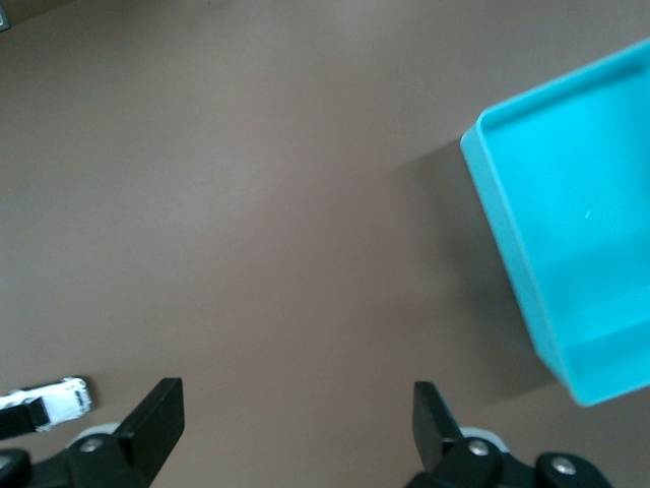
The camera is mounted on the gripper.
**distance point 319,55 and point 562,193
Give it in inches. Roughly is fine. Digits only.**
13

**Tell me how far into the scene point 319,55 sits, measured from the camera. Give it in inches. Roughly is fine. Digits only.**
19

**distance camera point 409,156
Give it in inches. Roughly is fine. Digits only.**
19

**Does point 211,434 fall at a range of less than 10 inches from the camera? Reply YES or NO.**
NO.

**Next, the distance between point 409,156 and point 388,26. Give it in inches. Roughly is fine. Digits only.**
6

